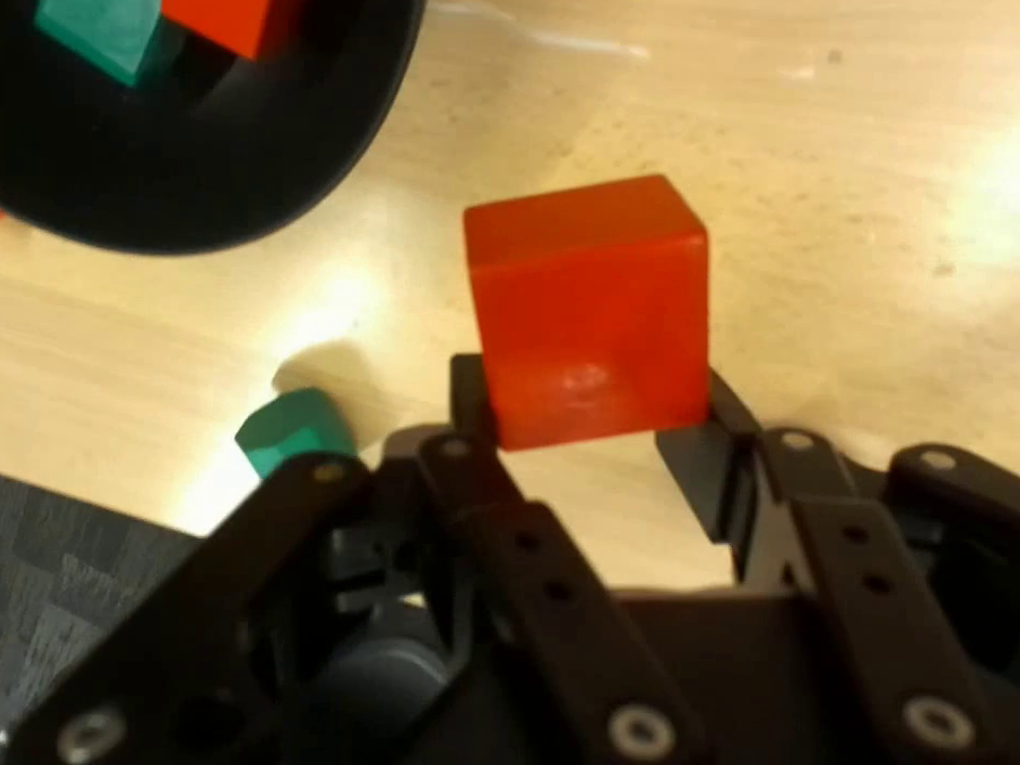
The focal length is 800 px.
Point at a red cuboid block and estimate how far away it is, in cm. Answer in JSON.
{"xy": [591, 321], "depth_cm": 12.8}
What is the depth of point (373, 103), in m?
0.183
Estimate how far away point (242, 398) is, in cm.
33.1
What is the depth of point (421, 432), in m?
0.145
